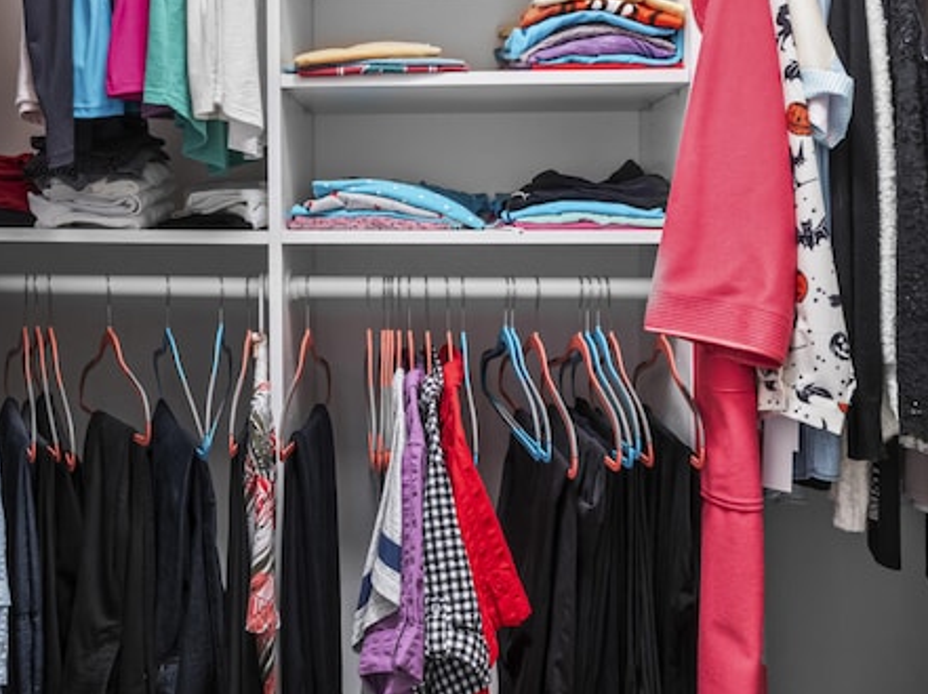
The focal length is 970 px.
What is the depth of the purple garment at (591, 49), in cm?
168.8
